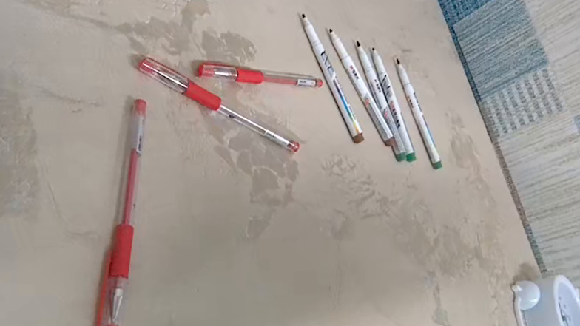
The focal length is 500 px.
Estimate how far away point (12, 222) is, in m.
0.258
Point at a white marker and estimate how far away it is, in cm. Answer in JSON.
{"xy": [414, 105], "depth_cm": 60.3}
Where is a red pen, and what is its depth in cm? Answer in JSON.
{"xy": [118, 265], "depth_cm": 28.3}
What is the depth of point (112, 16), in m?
0.345
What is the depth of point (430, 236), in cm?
53.6
